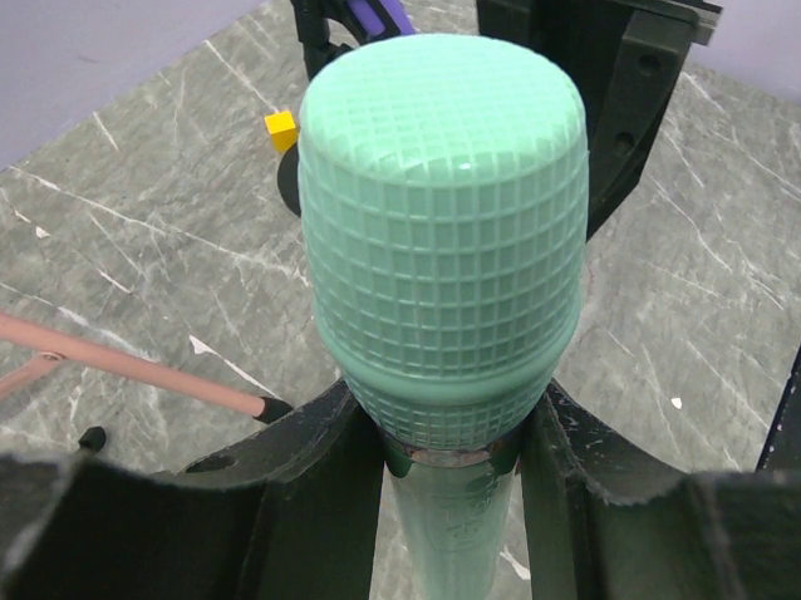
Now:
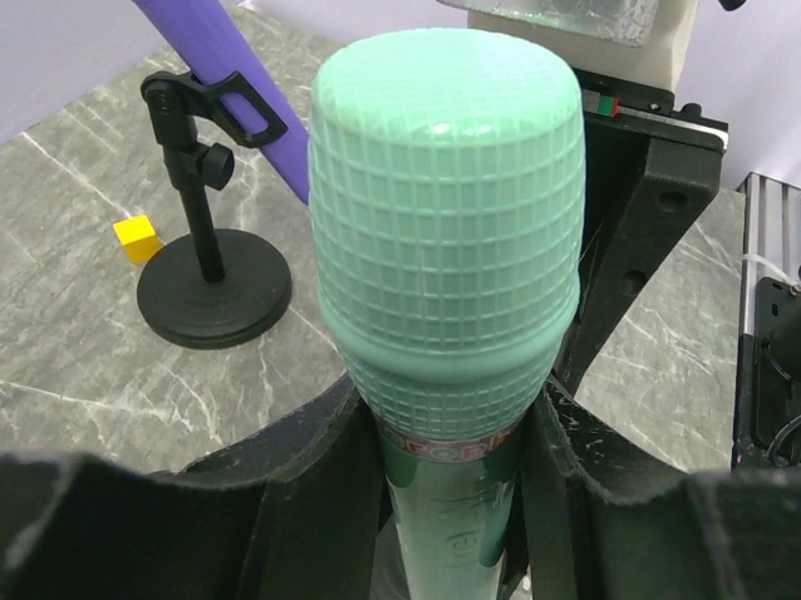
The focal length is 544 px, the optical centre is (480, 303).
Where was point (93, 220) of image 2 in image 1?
[251, 114]
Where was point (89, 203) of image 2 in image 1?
[249, 101]
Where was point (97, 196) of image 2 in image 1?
[255, 95]
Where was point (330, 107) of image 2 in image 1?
moved
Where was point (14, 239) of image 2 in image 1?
[194, 124]
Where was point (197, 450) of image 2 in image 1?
[310, 300]
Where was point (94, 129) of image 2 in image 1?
[258, 40]
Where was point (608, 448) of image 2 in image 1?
on the gripper
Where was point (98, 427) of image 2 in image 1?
[241, 273]
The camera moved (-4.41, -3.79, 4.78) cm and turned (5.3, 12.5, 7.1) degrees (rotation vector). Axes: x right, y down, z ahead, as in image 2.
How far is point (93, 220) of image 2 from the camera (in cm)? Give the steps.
In image 1: (251, 114)
Lens distortion: small
Without the rotation = (251, 114) rotated by (-5.3, -12.5, -7.1) degrees = (82, 188)
Disparity in y = 188 - 220 = -32 px
Pixels from centre = 188 - 303 = -115 px
Depth = (focal length * move down - pixels from centre * move ahead) / disparity = (544 * (-3.79) - (-115) * 4.78) / (-32) = (-2061.76 - (-549.7)) / (-32) = -1512.06 / (-32) = 47.3 cm
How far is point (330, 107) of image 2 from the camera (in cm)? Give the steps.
In image 1: it moved, so can't triangulate
Depth: about 6.3 cm
